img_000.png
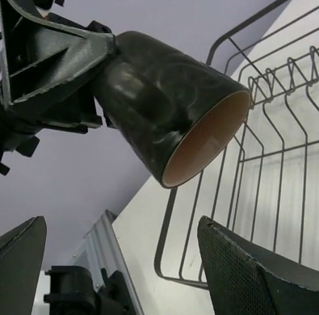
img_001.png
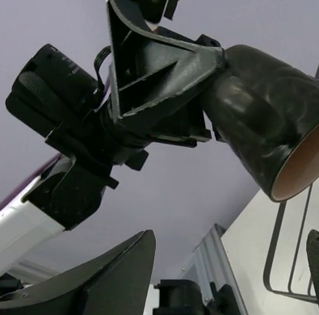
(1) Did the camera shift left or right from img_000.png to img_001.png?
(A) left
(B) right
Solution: (A)
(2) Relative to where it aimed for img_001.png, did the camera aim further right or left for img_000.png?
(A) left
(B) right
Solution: (B)
